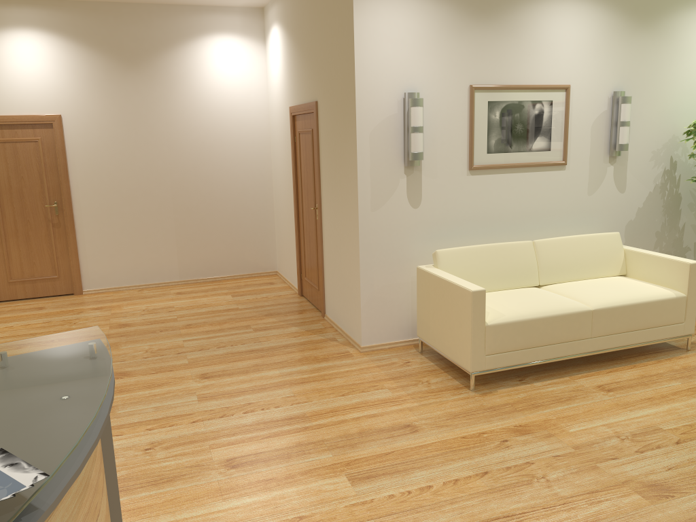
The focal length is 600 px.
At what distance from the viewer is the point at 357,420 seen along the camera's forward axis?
12.8ft

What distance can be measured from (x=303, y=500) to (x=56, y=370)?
1651 mm

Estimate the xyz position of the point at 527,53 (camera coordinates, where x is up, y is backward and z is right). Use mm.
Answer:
(1759, -5106, 1517)

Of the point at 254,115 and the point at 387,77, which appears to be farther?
the point at 254,115

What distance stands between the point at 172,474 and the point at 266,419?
2.52ft

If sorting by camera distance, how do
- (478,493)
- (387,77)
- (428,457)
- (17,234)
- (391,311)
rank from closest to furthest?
1. (478,493)
2. (428,457)
3. (387,77)
4. (391,311)
5. (17,234)

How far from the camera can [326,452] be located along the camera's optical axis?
351 cm

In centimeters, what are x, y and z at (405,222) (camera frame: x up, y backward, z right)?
(32, -502, 48)

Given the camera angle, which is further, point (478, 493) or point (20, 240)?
point (20, 240)

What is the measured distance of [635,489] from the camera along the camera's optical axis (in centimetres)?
307

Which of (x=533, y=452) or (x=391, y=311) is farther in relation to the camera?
(x=391, y=311)

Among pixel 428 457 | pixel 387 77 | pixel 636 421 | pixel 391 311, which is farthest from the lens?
pixel 391 311

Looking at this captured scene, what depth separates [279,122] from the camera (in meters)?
7.14

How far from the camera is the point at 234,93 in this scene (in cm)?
745

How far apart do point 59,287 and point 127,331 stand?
193cm

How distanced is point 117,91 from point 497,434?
5.77 m

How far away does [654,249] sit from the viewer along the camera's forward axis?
19.6 feet

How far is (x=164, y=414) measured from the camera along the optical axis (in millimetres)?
4060

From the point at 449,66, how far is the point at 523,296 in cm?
195

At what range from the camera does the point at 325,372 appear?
4.70 metres

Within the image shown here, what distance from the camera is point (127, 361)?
5056mm

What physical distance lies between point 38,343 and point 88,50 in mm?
5773

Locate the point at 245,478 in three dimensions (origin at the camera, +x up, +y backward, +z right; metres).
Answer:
(-1.18, -3.27, -0.56)
